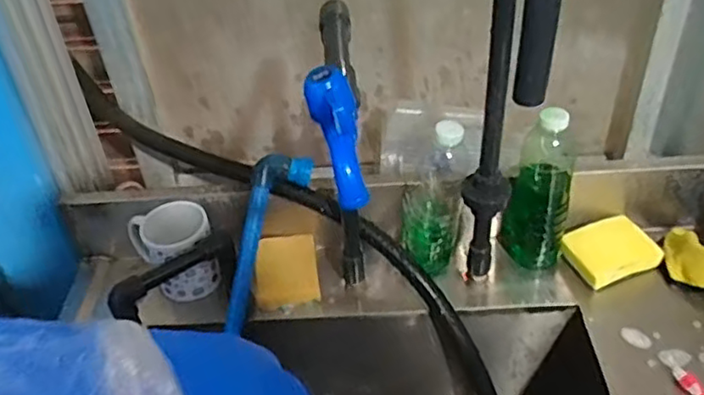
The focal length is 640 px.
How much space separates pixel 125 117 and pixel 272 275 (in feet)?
0.974

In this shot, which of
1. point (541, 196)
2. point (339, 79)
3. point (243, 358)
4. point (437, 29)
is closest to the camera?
point (339, 79)

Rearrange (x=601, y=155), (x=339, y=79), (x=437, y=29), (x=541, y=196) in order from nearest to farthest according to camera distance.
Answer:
(x=339, y=79) → (x=541, y=196) → (x=437, y=29) → (x=601, y=155)

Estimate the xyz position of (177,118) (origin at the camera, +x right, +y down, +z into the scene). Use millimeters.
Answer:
(-241, -110, 888)

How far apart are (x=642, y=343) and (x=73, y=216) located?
693mm

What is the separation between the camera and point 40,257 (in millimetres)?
871

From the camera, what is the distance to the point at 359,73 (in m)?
0.848

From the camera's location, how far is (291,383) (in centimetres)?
51.7

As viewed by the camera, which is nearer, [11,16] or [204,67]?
[11,16]

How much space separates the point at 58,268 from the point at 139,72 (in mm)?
289

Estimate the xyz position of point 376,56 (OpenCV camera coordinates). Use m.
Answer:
(0.031, -0.183, 0.830)

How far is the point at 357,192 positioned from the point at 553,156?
15.09 inches

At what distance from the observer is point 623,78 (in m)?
0.822

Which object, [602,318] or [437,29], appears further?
[437,29]

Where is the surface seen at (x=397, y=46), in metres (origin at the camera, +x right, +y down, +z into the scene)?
(0.058, -0.193, 0.818)

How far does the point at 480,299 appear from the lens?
807mm

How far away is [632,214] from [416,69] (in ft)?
1.108

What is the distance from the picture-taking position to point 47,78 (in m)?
0.799

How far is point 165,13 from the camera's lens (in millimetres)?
796

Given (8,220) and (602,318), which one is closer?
(602,318)

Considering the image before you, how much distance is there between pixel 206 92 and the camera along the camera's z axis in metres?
0.863

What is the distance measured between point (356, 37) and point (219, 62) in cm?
18.0

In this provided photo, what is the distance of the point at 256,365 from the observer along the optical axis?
1.611 feet
